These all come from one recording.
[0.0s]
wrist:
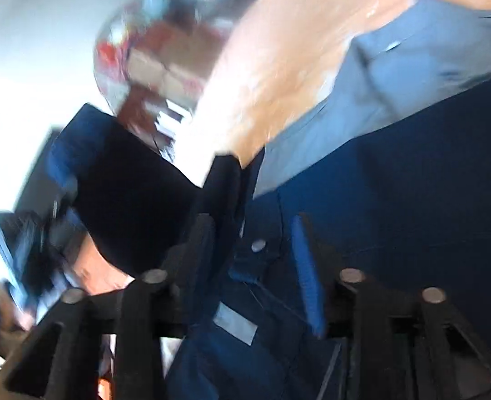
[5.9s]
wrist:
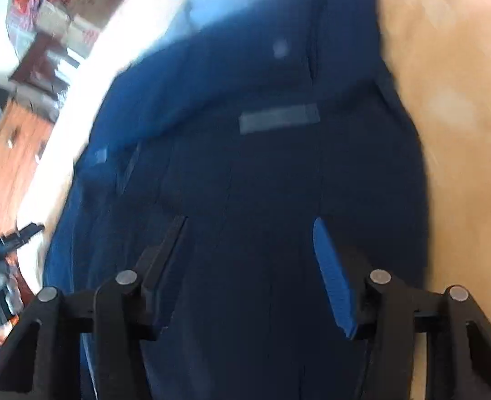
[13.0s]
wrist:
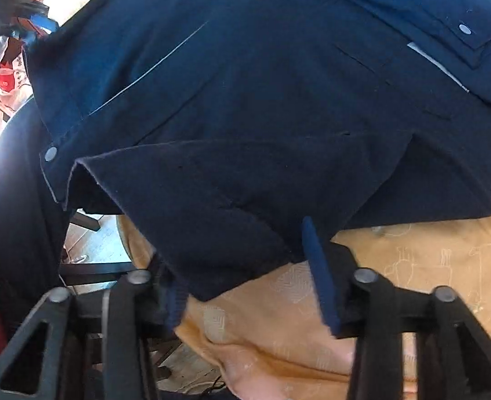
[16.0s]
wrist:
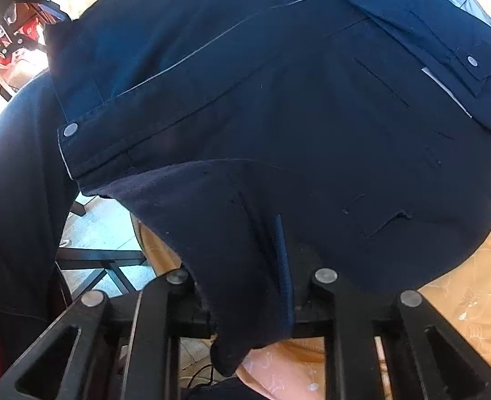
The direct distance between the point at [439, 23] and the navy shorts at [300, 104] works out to 23.6 centimetres.
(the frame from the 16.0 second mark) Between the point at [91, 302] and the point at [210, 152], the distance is 18.1 centimetres.
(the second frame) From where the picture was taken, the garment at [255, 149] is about 20.2 centimetres away.
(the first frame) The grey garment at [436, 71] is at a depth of 16.4 centimetres.
